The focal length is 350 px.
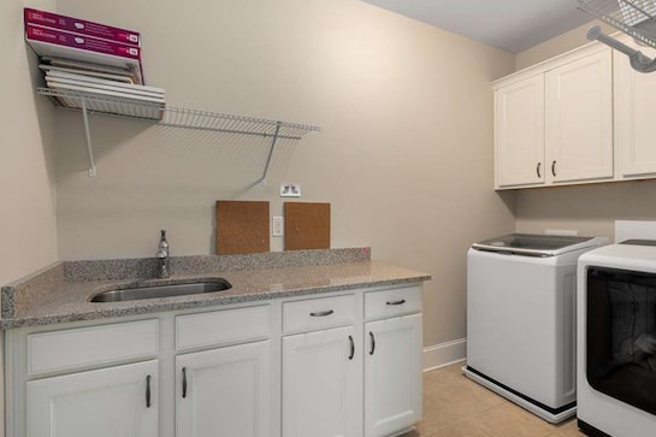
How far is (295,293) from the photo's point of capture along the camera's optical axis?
1.53 meters

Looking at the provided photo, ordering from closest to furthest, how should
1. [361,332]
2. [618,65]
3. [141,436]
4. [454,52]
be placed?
[141,436] → [361,332] → [618,65] → [454,52]

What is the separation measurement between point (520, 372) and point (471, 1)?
242 cm

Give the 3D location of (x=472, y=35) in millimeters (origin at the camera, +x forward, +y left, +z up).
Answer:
(2710, -1159, 1464)

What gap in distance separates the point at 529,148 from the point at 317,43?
174 cm

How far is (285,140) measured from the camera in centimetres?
213

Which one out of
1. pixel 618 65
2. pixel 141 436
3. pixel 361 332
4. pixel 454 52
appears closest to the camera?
pixel 141 436

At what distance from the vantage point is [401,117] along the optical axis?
8.20ft

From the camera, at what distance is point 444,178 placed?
2670 millimetres

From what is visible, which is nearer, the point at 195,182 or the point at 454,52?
the point at 195,182

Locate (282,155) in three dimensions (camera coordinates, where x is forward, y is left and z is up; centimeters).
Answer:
(212, 27, 38)

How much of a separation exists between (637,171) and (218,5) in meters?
2.58

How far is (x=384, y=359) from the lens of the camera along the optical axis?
5.70ft

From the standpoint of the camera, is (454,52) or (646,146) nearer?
(646,146)

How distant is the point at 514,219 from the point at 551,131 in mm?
884

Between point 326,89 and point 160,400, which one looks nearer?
point 160,400

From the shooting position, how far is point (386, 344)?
68.6 inches

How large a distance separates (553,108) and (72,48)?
2755 mm

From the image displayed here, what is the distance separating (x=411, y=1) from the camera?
7.58 ft

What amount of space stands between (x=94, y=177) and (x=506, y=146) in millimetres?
2790

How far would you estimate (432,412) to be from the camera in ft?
6.81

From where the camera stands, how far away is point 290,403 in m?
1.53

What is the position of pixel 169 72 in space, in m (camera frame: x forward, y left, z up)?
(1.87, 0.83, 0.76)
